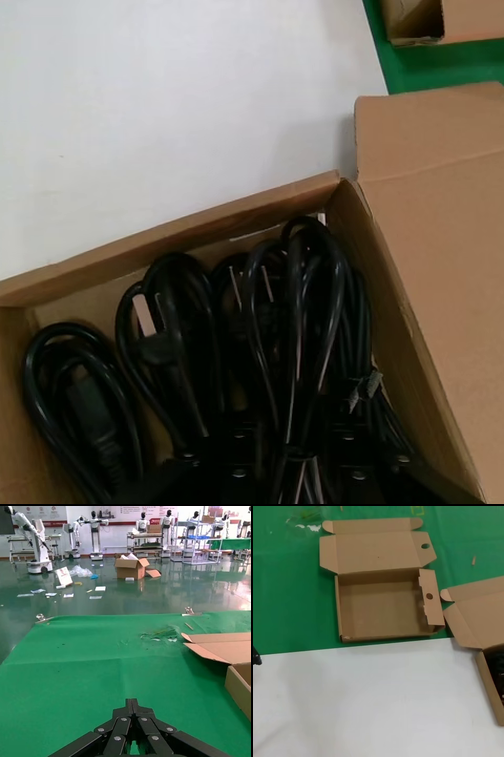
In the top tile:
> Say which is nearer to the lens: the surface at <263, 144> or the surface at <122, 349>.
The surface at <122, 349> is closer to the camera.
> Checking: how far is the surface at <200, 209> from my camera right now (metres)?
It's 0.244 metres away.
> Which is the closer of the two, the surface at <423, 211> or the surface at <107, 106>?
I'd say the surface at <423, 211>.
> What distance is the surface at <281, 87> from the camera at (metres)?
Its depth is about 0.260 metres.
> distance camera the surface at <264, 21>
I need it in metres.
Somewhere near 0.266 metres.
